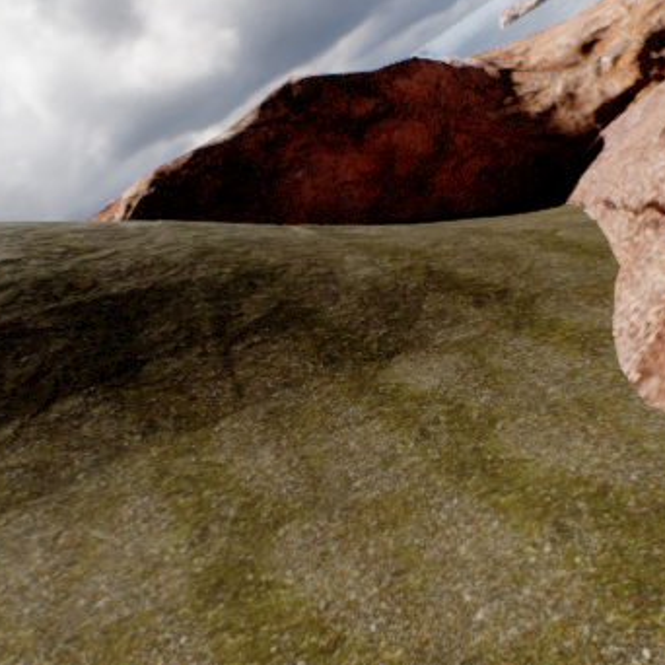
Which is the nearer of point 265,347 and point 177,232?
point 265,347

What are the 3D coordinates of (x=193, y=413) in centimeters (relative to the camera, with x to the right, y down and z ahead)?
(-224, 135, 1067)

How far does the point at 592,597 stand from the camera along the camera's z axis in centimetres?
494

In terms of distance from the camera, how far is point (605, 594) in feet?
16.2

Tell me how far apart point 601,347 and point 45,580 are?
848 cm

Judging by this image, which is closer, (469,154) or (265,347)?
(265,347)

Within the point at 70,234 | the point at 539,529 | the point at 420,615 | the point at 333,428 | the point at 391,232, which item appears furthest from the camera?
the point at 391,232

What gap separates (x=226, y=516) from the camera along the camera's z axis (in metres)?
8.19

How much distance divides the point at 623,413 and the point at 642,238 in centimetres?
576

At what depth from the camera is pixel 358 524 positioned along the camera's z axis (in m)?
7.27

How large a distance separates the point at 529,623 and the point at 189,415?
7018 mm

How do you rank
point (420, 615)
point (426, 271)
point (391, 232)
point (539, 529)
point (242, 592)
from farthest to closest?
1. point (391, 232)
2. point (426, 271)
3. point (242, 592)
4. point (539, 529)
5. point (420, 615)

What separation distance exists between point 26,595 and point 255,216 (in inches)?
714

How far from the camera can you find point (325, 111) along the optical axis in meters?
26.9

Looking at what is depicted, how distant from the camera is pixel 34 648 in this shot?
6935mm

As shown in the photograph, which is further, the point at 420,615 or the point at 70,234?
the point at 70,234

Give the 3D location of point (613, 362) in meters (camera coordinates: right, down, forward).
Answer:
(4.30, 0.45, 9.00)

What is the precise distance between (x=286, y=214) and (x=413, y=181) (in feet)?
20.3

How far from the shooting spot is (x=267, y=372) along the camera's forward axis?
36.8ft

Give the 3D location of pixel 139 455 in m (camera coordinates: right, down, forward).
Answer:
(-2.94, 1.93, 10.10)

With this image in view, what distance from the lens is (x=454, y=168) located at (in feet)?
89.6

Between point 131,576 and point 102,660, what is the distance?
1.21 meters

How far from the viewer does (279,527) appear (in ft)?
25.0
